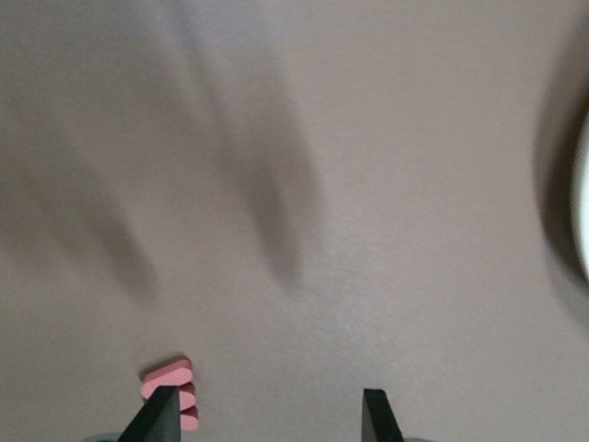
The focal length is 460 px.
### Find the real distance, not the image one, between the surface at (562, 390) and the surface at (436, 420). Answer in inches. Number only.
2.9

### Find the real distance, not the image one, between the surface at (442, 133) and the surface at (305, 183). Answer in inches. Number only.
2.5

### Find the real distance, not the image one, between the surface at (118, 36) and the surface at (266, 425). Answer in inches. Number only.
7.5

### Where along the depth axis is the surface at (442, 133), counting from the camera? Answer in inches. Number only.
7.9

